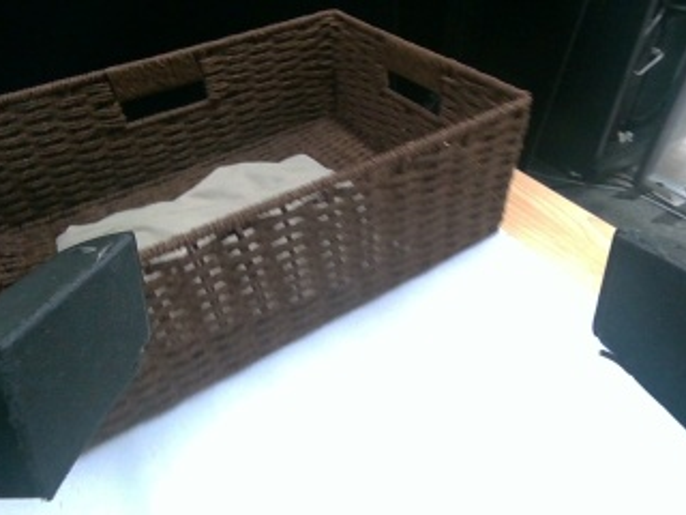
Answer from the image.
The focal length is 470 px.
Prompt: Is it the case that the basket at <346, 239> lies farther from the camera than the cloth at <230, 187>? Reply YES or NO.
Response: NO

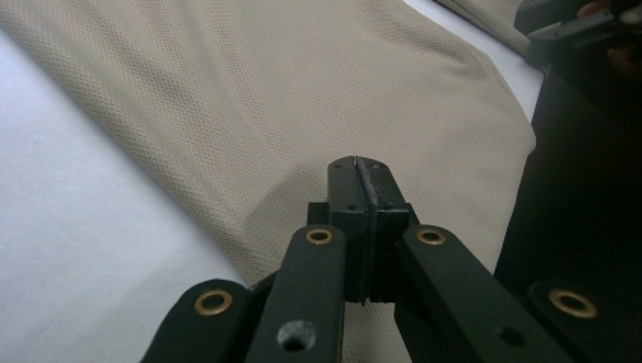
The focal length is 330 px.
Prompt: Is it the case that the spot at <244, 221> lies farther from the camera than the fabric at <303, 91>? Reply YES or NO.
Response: NO

